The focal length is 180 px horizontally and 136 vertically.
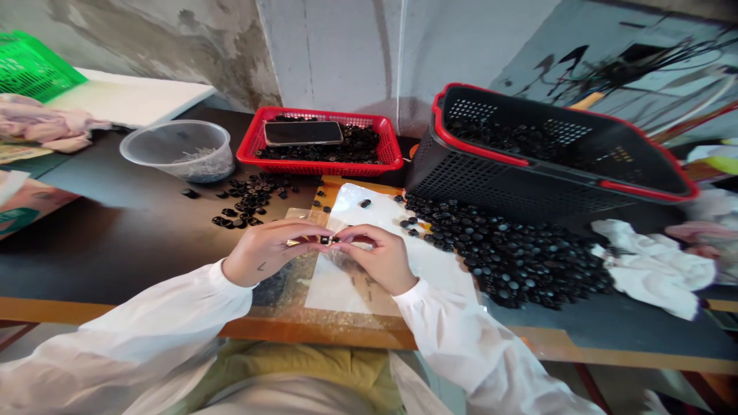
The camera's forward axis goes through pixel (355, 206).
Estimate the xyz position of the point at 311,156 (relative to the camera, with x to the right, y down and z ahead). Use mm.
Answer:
(-91, -138, 377)

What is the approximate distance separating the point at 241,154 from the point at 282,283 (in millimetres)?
291

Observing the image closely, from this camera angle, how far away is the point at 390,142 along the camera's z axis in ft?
1.335

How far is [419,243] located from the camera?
1.088 ft

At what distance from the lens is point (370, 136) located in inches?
17.91

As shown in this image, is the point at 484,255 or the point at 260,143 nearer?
the point at 484,255

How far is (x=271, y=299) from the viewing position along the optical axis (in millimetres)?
258

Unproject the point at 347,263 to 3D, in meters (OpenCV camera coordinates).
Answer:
(-0.013, 0.123, 0.295)

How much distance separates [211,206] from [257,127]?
0.749ft

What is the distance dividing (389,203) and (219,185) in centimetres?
34.4

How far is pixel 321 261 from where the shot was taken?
0.294m

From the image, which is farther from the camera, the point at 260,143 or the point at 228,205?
the point at 260,143

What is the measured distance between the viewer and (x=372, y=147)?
1.505ft

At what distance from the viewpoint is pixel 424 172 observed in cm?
32.3

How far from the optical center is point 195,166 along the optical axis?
0.336 meters

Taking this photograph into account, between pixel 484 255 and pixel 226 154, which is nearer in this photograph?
pixel 484 255

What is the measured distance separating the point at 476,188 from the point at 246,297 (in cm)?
38.8

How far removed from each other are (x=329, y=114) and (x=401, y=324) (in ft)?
1.842

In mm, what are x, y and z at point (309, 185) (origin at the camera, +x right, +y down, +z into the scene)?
(-96, -58, 384)

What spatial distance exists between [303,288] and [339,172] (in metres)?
0.285

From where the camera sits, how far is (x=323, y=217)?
0.341m
